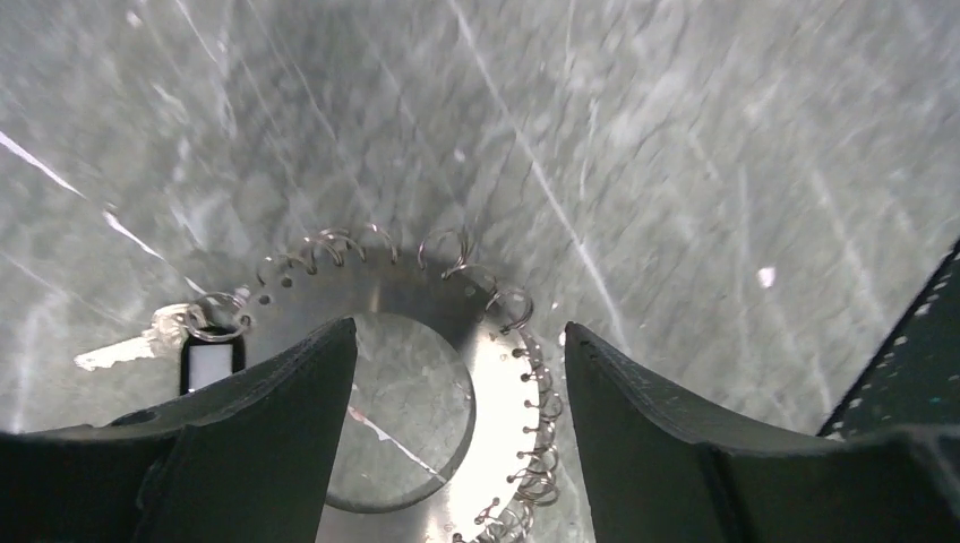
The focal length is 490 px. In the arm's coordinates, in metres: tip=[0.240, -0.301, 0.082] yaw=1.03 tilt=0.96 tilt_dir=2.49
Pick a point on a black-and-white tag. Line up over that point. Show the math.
Black-and-white tag: at (208, 362)
Where the gripper would land: (442, 323)
Error right in the image ≈ -0.097 m
Error up in the image ≈ -0.017 m
Image right, in the arm's axes = (cos(yaw), sin(yaw)) = (cos(1.03), sin(1.03)) = (0.515, 0.857)
Image up, in the arm's axes = (-sin(yaw), cos(yaw)) = (-0.857, 0.515)
Move = error right * image right + error up * image up = -0.097 * (0.515, 0.857) + (-0.017) * (-0.857, 0.515) = (-0.035, -0.092) m
New position = tip + move = (0.240, -0.301) + (-0.035, -0.092) = (0.205, -0.393) m
Distance to move = sqrt((-0.035)^2 + (-0.092)^2) = 0.098 m
Lined up already (within 0.02 m)? 0.098 >= 0.02, so no
